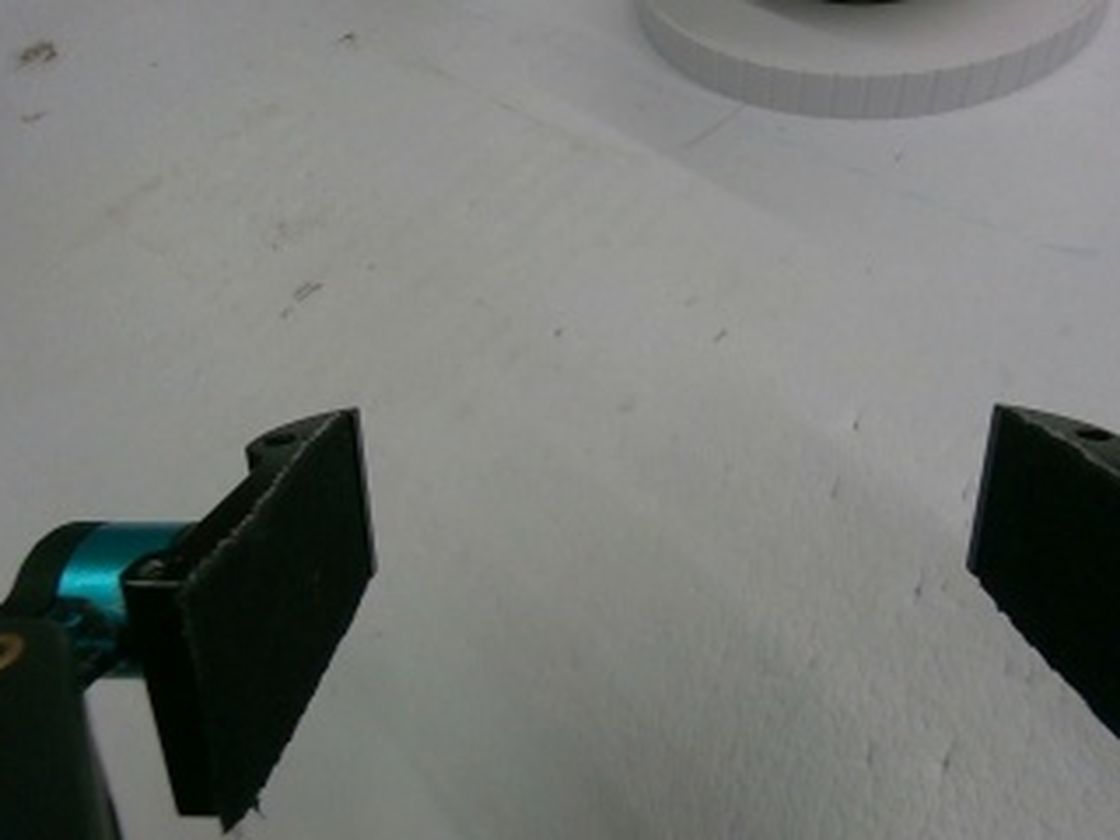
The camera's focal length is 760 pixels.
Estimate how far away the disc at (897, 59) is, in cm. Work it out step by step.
True span ≈ 13.2 cm
Edge pixels: (663, 59), (1069, 59)
Span in pixels = 1069 - 663 = 406 px
Distance = focal length × true span / span in pixels = 760 × 13.2 / 406 = 24.7 cm
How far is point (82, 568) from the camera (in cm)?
7.2
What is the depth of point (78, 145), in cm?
29.8
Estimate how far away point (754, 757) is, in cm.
14.4
